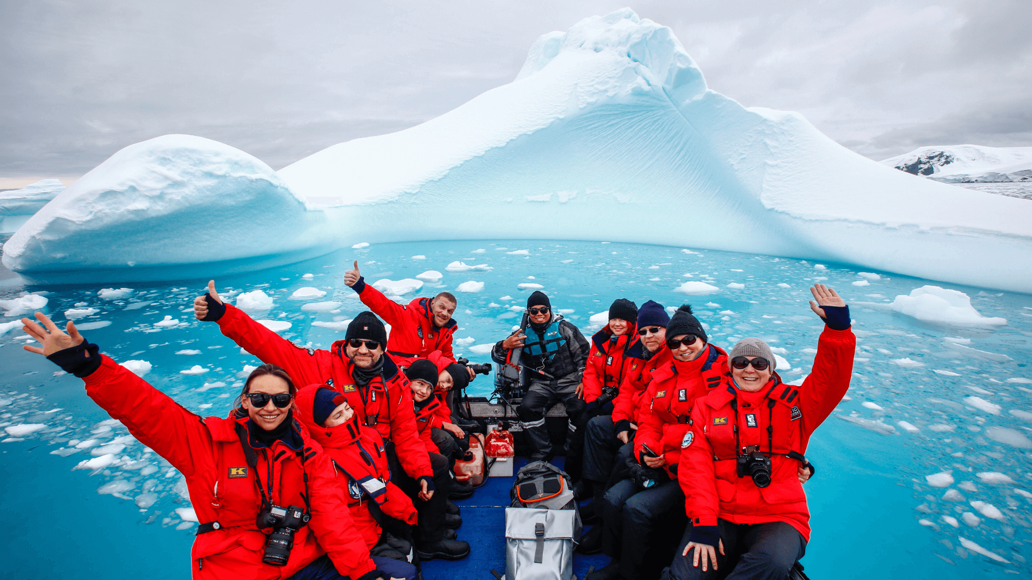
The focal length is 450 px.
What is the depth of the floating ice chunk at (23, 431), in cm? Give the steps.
Opposite edges: (7, 433), (45, 425)
True size ~ 27.5 cm
Size in the image = sqrt((45 - 7)**2 + (433 - 425)**2) = 39 px
Distance = focal length * true size / size in the image = 450 * 27.5 / 39 = 317.3 cm
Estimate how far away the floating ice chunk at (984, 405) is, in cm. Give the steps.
Opposite edges: (965, 398), (1000, 412)
True size ~ 29.8 cm
Size in the image = sqrt((1000 - 965)**2 + (412 - 398)**2) = 38 px
Distance = focal length * true size / size in the image = 450 * 29.8 / 38 = 352.9 cm
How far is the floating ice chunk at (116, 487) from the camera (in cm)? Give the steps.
Opposite edges: (97, 488), (135, 483)
True size ~ 21.5 cm
Size in the image = sqrt((135 - 97)**2 + (488 - 483)**2) = 38 px
Distance = focal length * true size / size in the image = 450 * 21.5 / 38 = 254.6 cm
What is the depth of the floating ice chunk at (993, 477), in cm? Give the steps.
Opposite edges: (976, 474), (1015, 481)
True size ~ 22.9 cm
Size in the image = sqrt((1015 - 976)**2 + (481 - 474)**2) = 40 px
Distance = focal length * true size / size in the image = 450 * 22.9 / 40 = 257.6 cm
